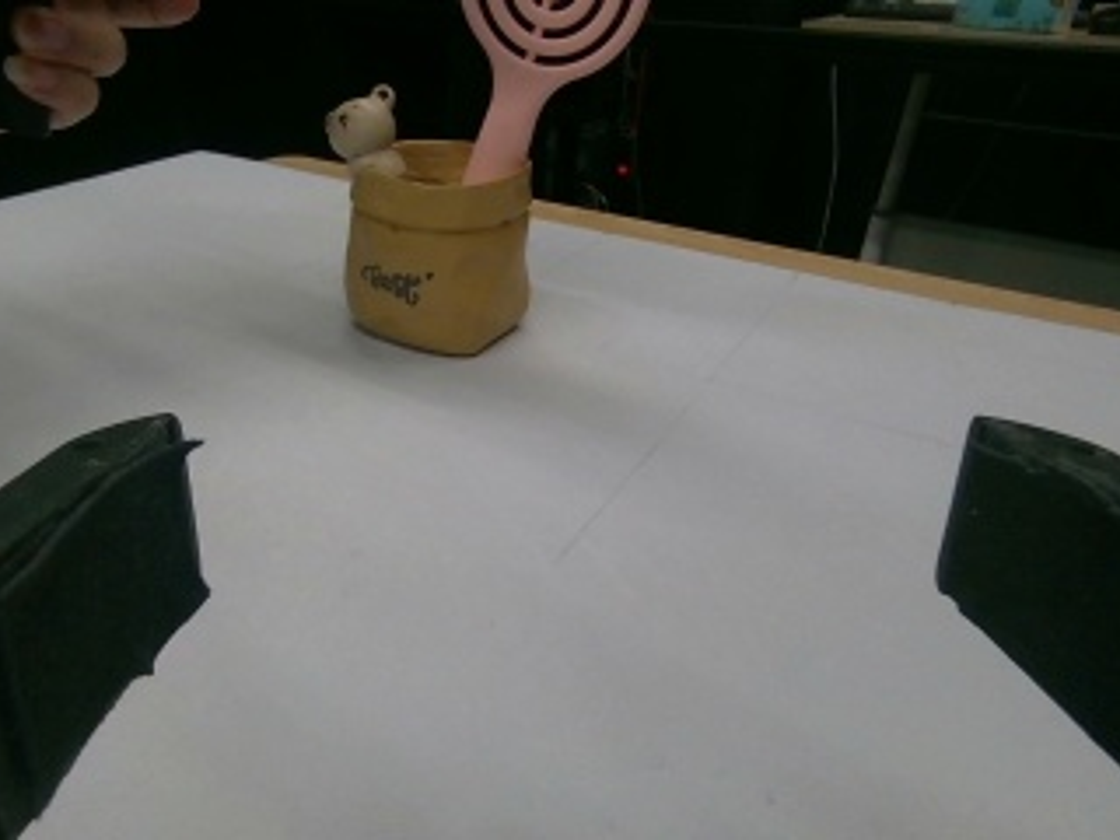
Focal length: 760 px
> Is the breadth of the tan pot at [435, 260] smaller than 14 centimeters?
Yes
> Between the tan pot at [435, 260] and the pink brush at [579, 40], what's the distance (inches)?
Roughly 3.9 inches
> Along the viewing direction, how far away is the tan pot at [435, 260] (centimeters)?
Roughly 31.3 centimeters
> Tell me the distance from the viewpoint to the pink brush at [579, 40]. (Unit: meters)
Roughly 0.287 meters
